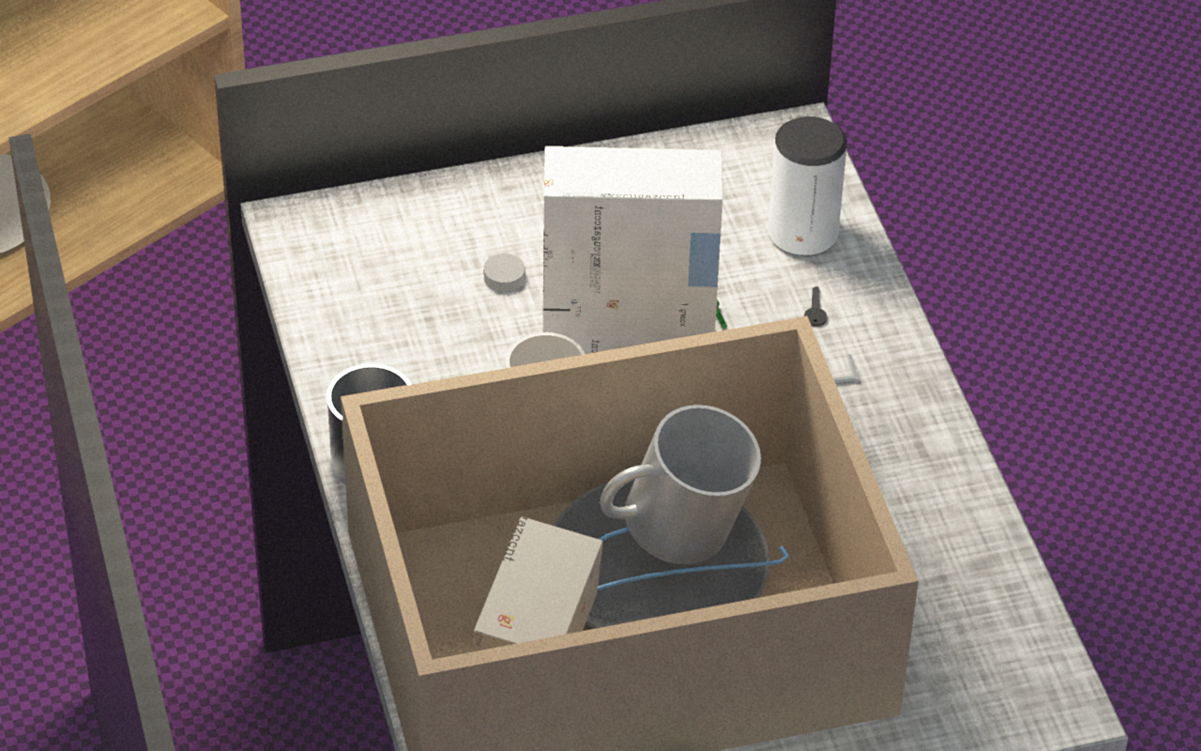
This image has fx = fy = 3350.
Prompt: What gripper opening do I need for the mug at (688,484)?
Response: 0.10 m

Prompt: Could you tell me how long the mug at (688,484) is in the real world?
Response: 0.13 m

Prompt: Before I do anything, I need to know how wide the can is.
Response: 0.06 m

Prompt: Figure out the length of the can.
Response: 0.13 m

